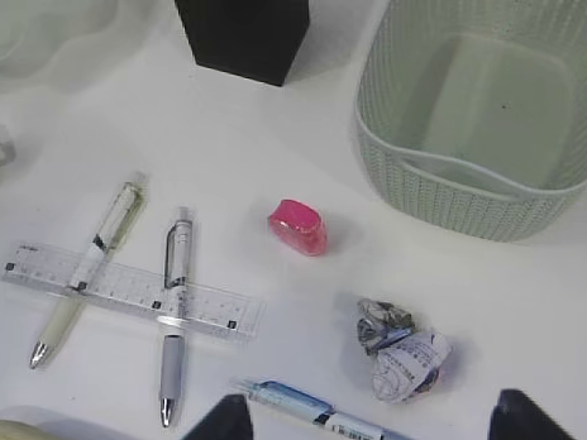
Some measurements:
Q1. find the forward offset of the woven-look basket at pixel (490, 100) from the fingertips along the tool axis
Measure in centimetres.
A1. 38.5 centimeters

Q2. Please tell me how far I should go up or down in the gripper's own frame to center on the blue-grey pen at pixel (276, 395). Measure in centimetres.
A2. 14.5 centimeters down

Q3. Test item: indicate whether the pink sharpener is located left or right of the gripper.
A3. Left

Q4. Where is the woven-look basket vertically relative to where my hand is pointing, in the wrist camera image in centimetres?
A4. 0.2 centimeters up

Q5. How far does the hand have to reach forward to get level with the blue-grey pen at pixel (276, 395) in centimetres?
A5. 21.4 centimeters

